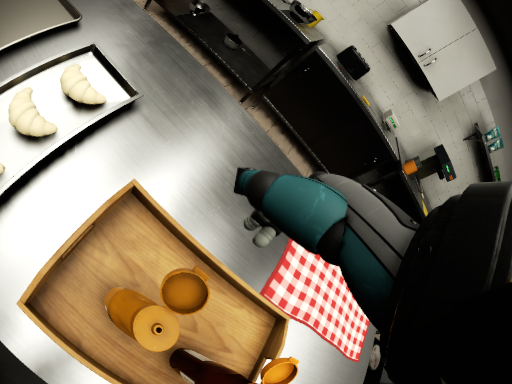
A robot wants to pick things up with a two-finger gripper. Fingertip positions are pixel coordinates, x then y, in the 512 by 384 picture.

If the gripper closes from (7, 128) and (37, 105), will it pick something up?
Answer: Yes

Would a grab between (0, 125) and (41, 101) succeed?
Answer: Yes

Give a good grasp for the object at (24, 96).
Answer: [[6, 130], [41, 107]]

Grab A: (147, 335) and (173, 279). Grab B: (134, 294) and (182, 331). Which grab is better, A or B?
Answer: B

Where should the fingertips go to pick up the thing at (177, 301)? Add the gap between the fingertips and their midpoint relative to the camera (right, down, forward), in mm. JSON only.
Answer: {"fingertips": [[135, 287], [189, 325]], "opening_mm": 58, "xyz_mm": [-78, 97, 166]}

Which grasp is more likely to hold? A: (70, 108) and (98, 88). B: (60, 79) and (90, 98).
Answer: A

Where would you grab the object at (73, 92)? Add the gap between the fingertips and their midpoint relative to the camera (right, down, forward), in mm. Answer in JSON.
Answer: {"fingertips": [[55, 95], [93, 82]], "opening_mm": 80, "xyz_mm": [-322, -184, 297]}

